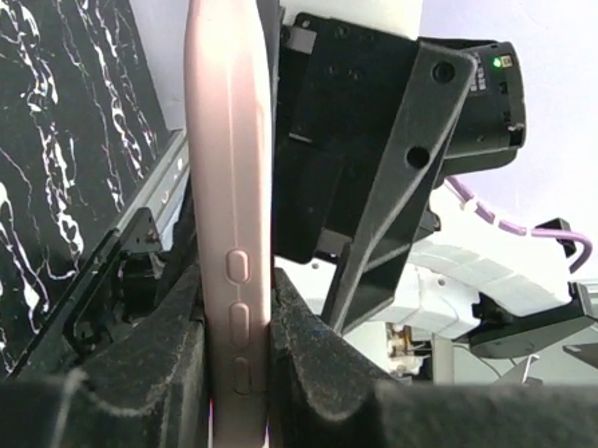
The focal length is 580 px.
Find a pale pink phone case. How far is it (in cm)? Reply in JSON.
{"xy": [226, 62], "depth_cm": 8.0}
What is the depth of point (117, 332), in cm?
51.9
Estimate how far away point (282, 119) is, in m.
0.235
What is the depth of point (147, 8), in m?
0.675
